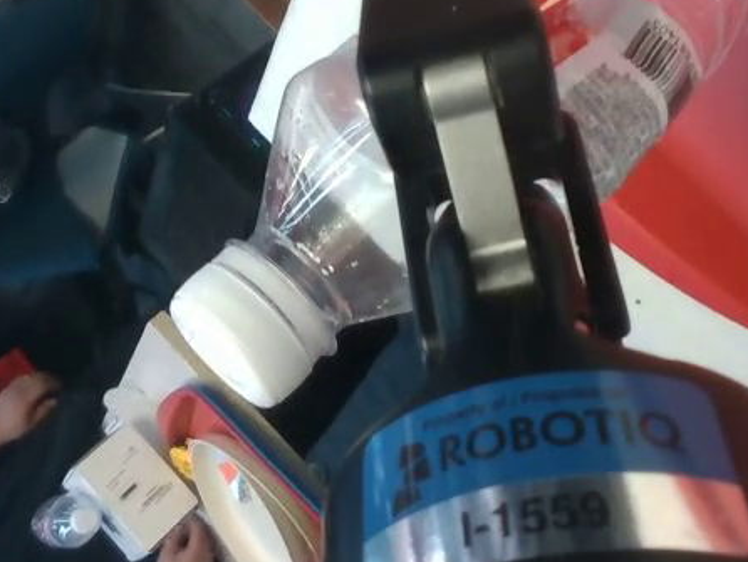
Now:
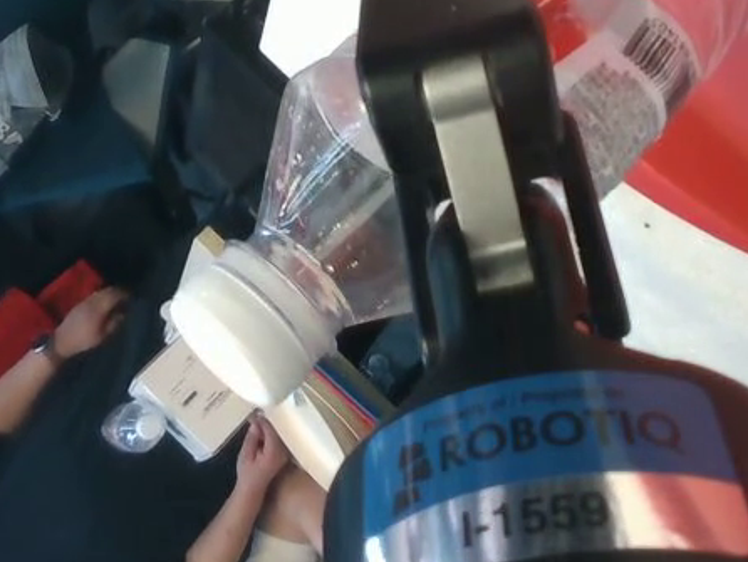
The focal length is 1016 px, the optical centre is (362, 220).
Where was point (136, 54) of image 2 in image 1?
[92, 143]
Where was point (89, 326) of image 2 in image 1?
[17, 414]
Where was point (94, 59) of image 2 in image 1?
[50, 145]
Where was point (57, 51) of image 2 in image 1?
[13, 133]
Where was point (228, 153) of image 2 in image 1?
[183, 242]
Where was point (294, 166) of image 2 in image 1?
moved
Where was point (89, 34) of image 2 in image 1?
[47, 119]
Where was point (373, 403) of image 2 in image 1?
[322, 501]
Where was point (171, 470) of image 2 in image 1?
out of view
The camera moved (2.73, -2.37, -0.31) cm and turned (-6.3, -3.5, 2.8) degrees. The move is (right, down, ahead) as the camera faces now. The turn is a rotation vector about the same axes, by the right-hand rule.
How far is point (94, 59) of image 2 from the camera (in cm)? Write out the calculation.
Same point in image 1: (50, 145)
Lens distortion: small
Without the rotation = (50, 145) rotated by (6.3, 3.5, -2.8) degrees = (107, 47)
Shift in x = 107 − 94 = 13 px
Pixels from centre = 107 − 362 = -255 px
Depth = (focal length × move right − pixels from centre × move ahead) / shift = (1016 × 2.73 − (-255) × (-0.31)) / 13 = (2773.68 − 79.05) / 13 = 2694.63 / 13 = 207.3 cm
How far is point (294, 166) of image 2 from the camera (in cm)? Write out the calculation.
Same point in image 1: it moved, so can't triangulate
Depth ≈ 21.3 cm
